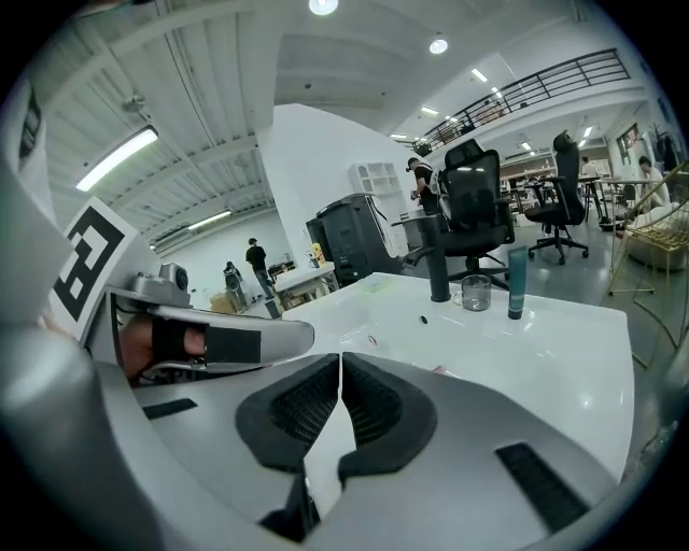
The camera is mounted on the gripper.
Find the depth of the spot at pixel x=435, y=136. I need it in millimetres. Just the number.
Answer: 4623
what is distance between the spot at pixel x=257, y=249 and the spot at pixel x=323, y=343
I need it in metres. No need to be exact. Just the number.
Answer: 4.40
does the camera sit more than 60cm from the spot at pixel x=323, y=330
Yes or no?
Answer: no
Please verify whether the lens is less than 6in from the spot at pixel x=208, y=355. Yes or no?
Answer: yes
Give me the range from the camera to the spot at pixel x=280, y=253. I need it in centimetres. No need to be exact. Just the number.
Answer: 497
